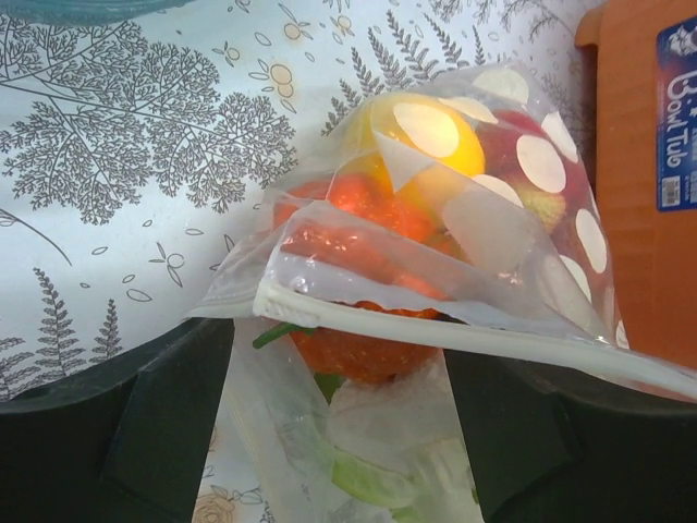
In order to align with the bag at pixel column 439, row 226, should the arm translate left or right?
Right.

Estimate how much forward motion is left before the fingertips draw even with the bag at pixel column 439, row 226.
0.020 m.

